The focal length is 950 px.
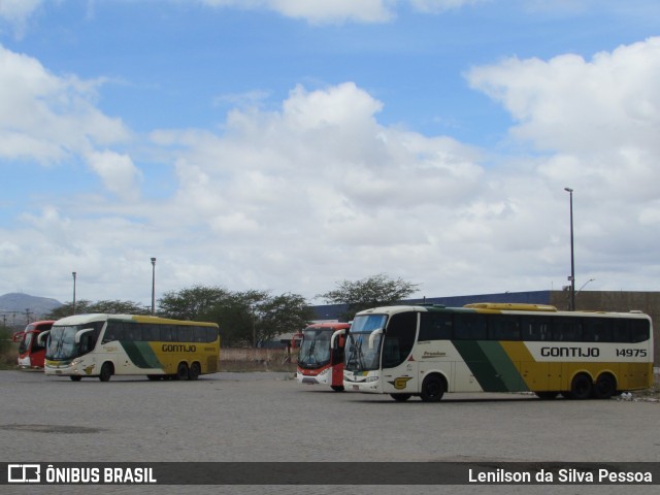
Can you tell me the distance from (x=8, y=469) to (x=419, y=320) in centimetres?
1911

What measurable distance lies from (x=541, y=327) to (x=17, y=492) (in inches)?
952

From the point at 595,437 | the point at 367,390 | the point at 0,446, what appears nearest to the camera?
the point at 0,446

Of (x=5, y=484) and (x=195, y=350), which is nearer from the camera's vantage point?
(x=5, y=484)

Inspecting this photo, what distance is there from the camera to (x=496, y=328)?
102 ft

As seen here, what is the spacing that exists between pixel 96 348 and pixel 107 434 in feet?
86.8

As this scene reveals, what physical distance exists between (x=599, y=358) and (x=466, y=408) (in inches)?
345

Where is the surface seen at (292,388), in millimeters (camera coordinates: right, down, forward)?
(-1547, 5786, 38938)

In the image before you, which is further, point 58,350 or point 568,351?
point 58,350

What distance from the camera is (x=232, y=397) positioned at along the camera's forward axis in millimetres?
30203

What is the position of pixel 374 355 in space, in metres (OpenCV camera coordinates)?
(1.38, 3.32, 29.14)

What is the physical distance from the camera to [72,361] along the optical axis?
41.9m

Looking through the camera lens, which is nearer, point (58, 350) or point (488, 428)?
point (488, 428)

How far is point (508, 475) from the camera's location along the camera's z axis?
12.4m

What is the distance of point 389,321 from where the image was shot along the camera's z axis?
29328 mm

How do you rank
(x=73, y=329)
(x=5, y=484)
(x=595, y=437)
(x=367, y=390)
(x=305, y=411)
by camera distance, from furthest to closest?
(x=73, y=329), (x=367, y=390), (x=305, y=411), (x=595, y=437), (x=5, y=484)

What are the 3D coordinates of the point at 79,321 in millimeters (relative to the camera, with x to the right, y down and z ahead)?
(-11146, 3286, 42219)

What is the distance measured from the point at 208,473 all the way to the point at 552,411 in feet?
52.4

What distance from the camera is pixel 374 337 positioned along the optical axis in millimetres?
29250

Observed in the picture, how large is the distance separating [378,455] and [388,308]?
15455 millimetres

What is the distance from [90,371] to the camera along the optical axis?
138 feet

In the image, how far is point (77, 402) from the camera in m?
25.8

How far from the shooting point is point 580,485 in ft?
38.4
